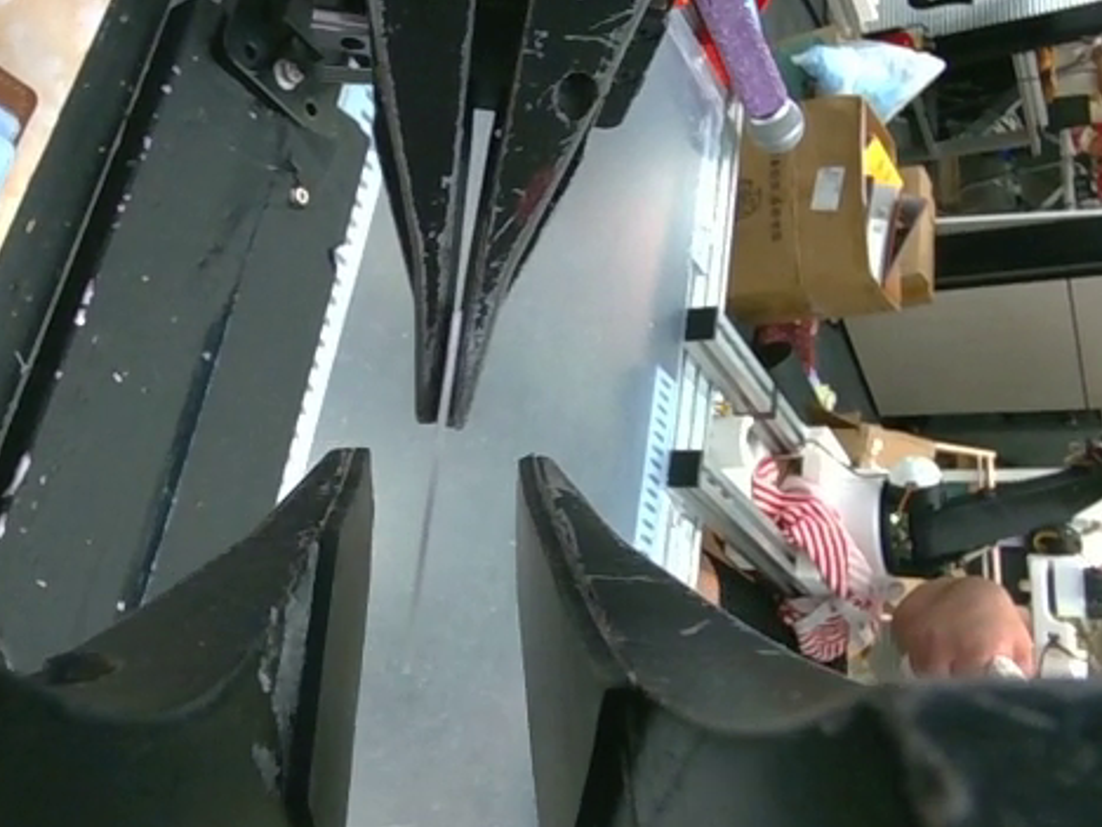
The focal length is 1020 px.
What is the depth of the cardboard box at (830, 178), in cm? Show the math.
Real size ≈ 66.5 cm
Edge pixels: (830, 97), (830, 316)
Apparent size = 316 − 97 = 219 px
Distance from the camera = focal length × real size / apparent size = 1020 × 66.5 / 219 = 309.7 cm
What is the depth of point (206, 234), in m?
0.408
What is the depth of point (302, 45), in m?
0.453
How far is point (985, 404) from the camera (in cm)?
452.6
